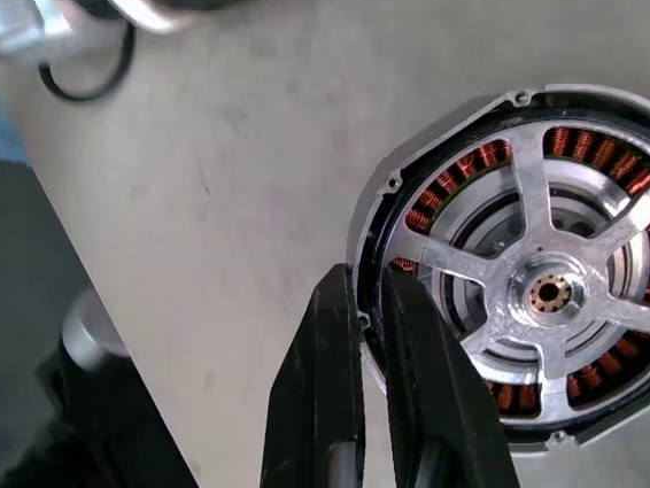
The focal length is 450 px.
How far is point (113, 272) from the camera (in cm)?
24.9
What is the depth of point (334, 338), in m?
0.073
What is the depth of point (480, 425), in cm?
6.2
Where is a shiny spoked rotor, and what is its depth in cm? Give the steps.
Location: (539, 221)
Endpoints: (520, 93), (520, 431)
Size in pixels = 431 − 93 = 338 px
Physical size ≈ 7.4 cm
Distance = focal length × physical size ÷ size in pixels = 450 × 7.4 ÷ 338 = 9.9 cm
